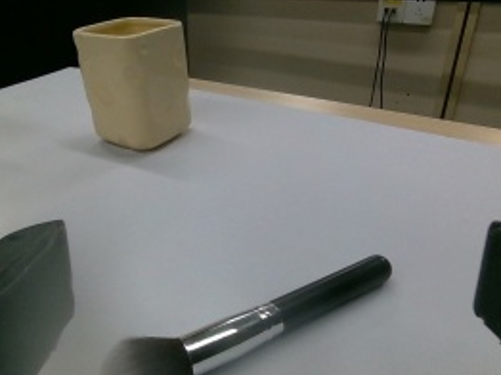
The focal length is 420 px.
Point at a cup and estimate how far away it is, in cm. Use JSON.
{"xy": [132, 58], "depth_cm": 35.2}
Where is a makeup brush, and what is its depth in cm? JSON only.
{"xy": [152, 366], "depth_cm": 17.5}
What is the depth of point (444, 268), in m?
0.249
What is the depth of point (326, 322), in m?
0.220
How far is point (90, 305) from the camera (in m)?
0.237
